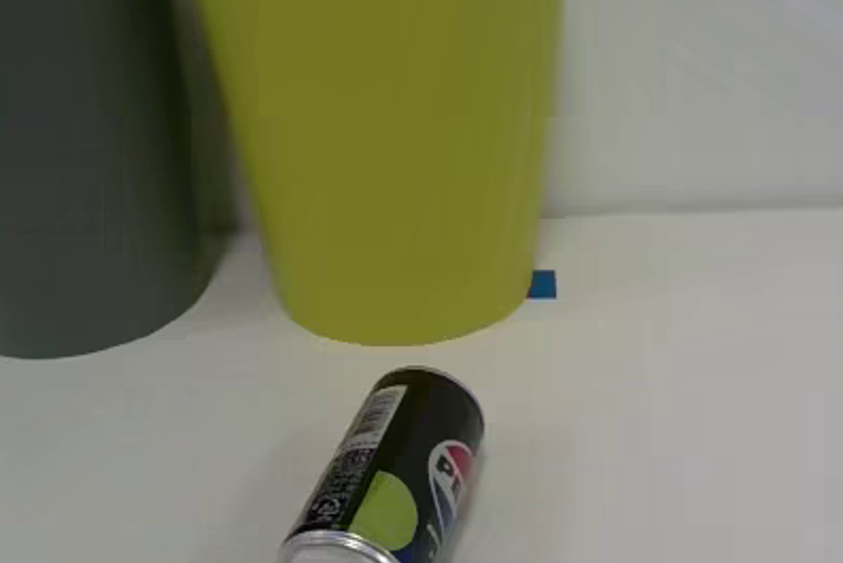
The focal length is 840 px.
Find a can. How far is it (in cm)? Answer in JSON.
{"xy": [370, 542], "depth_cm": 27.0}
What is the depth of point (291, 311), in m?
0.500
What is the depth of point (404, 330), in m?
0.460
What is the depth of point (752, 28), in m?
0.507
